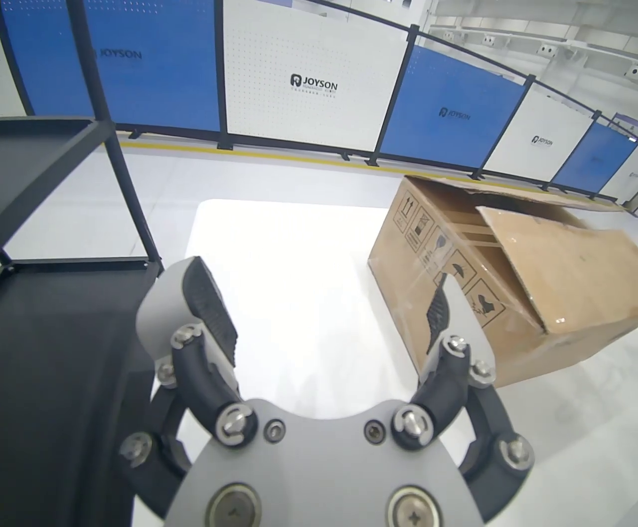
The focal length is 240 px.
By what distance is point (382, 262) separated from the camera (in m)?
0.36

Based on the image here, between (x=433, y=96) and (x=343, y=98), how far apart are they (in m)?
0.87

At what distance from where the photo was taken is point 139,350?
0.46m

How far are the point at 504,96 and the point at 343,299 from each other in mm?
3109

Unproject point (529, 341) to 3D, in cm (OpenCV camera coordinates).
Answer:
(15.1, 5.8, 16.9)

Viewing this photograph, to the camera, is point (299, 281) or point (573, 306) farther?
point (299, 281)

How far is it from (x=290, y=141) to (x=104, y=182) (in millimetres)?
1506

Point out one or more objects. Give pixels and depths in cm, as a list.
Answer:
- box (497, 280): 18.9 cm

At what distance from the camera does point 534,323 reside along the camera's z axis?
16.4 cm

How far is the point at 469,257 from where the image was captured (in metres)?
0.21

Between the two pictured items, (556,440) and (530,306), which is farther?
(556,440)

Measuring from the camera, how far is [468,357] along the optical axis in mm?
80

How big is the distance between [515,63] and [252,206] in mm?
5319

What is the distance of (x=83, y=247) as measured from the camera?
1091 mm

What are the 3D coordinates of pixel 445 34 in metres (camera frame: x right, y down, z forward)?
(1.802, -3.441, 3.321)

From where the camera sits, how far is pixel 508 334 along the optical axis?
0.599 feet

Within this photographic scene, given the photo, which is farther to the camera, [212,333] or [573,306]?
[573,306]

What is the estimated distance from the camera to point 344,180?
2.13 metres
